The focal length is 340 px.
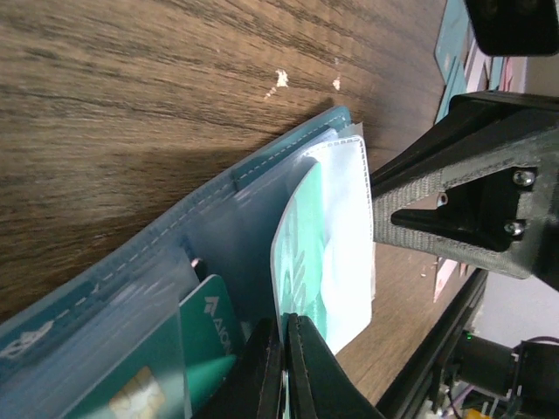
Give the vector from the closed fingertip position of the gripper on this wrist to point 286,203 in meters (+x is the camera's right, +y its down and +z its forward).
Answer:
(0.000, -0.037, 0.013)

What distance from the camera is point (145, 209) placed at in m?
0.075

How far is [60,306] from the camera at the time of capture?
2.47 inches

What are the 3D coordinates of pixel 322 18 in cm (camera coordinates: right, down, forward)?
(1.3, -6.5, 11.4)

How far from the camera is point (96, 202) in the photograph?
0.218ft

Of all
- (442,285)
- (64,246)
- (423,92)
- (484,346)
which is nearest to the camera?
(64,246)

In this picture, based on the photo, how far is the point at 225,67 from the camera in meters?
0.086

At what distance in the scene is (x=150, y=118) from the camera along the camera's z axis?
72mm

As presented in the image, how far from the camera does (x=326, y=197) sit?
119 millimetres

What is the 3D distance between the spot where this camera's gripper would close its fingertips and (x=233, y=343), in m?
0.015

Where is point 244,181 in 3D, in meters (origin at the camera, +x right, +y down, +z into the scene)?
(-0.011, -0.009, 0.096)

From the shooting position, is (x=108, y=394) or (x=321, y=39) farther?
(x=321, y=39)

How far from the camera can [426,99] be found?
213mm

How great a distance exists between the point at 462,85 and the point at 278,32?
0.231 meters

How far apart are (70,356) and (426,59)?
0.721 feet

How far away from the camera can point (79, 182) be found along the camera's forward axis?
63 millimetres

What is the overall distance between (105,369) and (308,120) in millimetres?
90

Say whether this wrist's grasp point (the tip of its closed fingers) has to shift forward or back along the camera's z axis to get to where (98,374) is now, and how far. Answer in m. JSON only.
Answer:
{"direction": "back", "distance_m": 0.028}

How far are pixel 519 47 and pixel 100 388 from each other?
0.177m

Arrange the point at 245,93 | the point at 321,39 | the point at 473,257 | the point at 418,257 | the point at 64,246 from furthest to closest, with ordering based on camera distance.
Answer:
1. the point at 418,257
2. the point at 473,257
3. the point at 321,39
4. the point at 245,93
5. the point at 64,246

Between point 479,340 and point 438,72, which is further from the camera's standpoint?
point 479,340

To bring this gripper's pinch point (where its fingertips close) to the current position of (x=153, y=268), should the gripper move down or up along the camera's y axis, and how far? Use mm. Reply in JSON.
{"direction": "up", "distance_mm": 22}

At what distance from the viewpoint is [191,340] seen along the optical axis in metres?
0.084

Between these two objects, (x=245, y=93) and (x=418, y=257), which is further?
(x=418, y=257)

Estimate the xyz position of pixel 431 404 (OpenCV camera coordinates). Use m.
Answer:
(0.172, 0.222, 0.391)

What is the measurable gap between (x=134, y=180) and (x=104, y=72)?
0.021 m

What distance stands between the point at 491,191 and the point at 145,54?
135 millimetres
